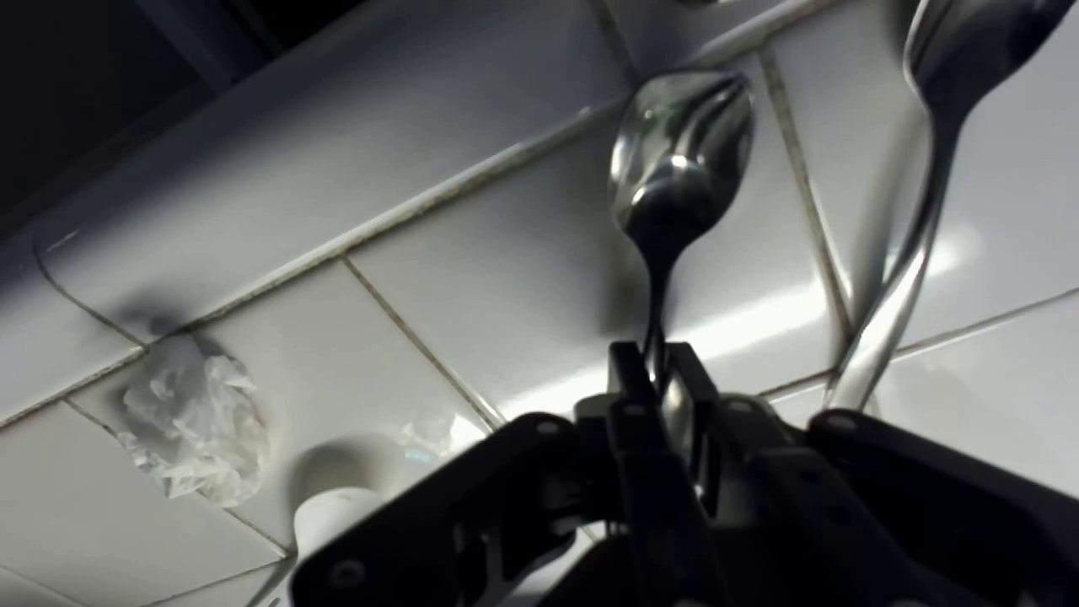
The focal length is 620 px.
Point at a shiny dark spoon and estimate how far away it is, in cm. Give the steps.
Pixel: (682, 160)
Opposite edges: (608, 193), (711, 227)
Apparent size = √((711 - 608)² + (227 - 193)²) = 108 px
True size ≈ 2.5 cm
Distance from the camera = focal length × true size / apparent size = 620 × 2.5 / 108 = 14.4 cm
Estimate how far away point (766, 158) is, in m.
0.147
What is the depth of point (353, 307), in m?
0.174
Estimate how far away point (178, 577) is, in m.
0.270
